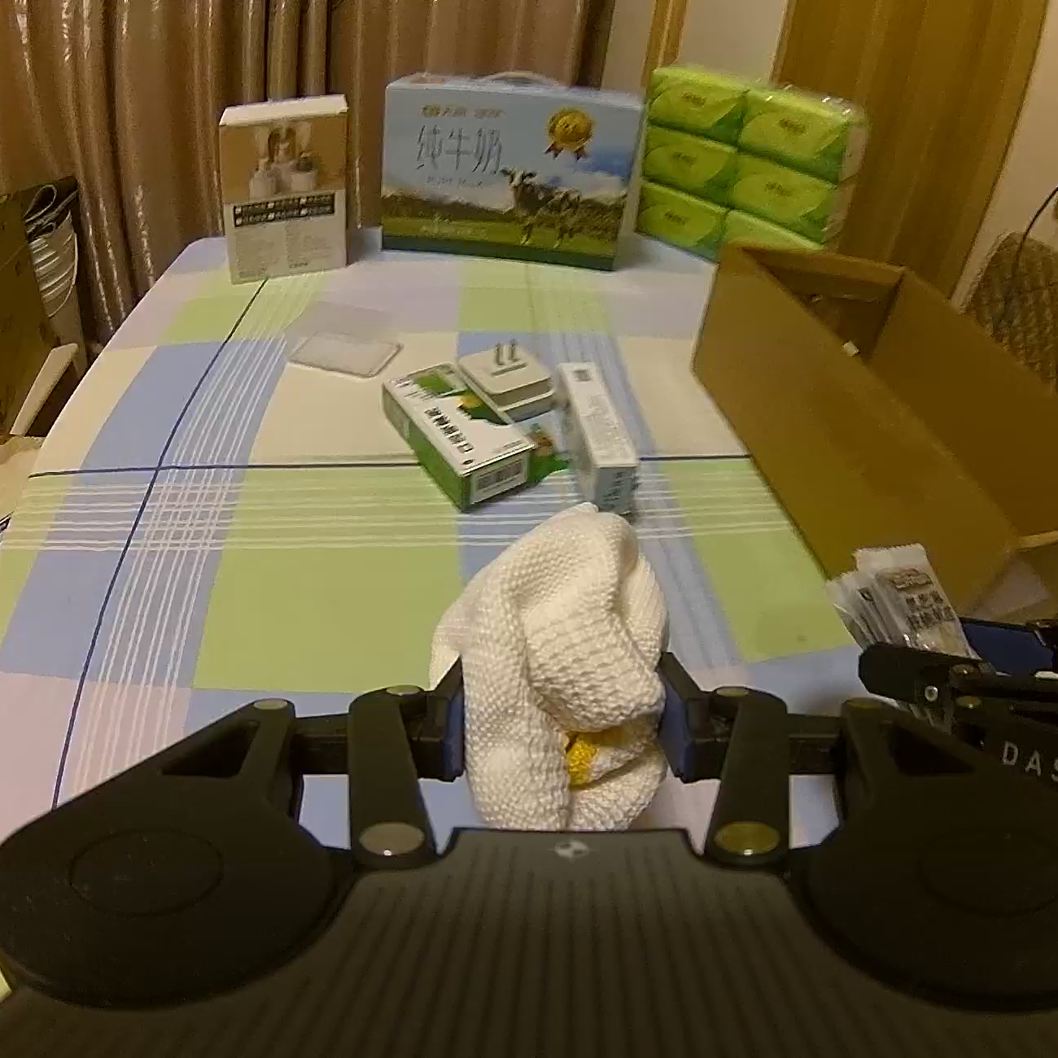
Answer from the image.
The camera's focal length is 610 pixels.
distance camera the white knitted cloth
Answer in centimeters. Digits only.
12.1
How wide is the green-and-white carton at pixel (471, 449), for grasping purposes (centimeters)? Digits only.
5.9
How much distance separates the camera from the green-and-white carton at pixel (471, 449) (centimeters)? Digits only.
35.8
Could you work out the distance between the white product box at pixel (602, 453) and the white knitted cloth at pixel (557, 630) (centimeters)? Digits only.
23.7
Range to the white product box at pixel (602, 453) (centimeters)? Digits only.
35.0
